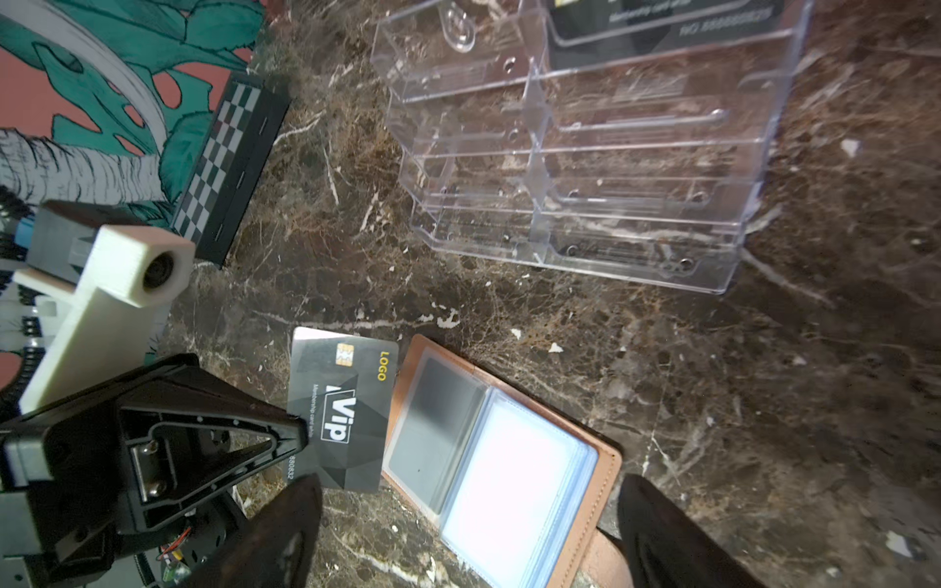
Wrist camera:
To place the black-and-white chequered board at column 197, row 201 at the card, the robot would have to move it horizontally to the right in the image.
In image terms, the vertical direction the card must move to reach the black-and-white chequered board at column 197, row 201 is up.
toward the black-and-white chequered board at column 197, row 201, the camera-relative depth direction for the card: farther
